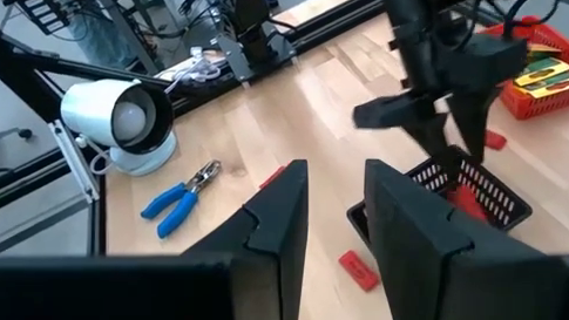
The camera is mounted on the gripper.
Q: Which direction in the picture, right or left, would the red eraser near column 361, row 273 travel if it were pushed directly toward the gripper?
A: Left.
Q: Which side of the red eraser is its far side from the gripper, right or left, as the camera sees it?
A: Right.
